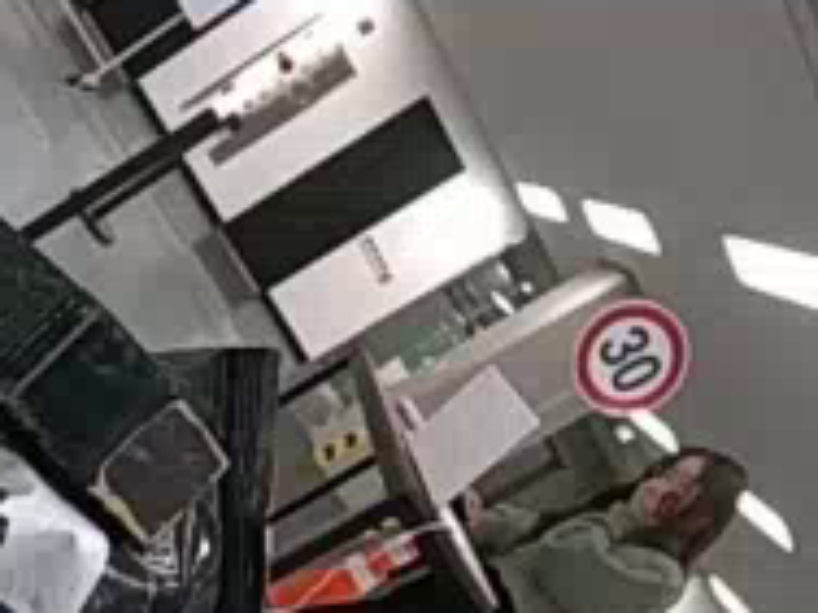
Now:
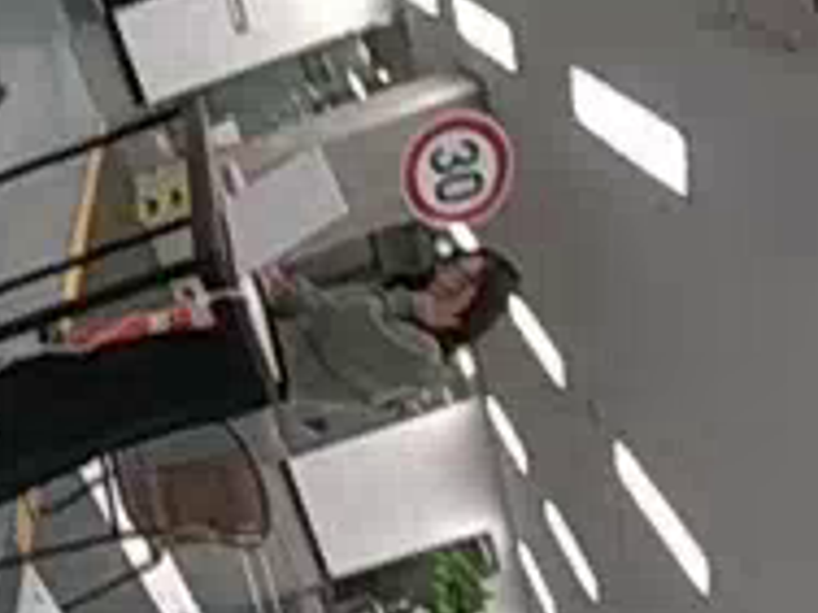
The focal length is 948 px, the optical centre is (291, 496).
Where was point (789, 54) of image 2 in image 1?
out of view
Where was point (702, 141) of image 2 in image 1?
out of view
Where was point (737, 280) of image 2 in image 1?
out of view
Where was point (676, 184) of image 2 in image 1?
out of view
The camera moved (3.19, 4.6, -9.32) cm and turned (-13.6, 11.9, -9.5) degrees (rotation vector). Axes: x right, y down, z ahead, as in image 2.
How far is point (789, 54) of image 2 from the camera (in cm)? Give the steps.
Same point in image 1: out of view, so can't triangulate
Estimated depth ≈ 291.8 cm
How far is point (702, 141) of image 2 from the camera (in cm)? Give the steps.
Same point in image 1: out of view, so can't triangulate
Estimated depth ≈ 360.8 cm
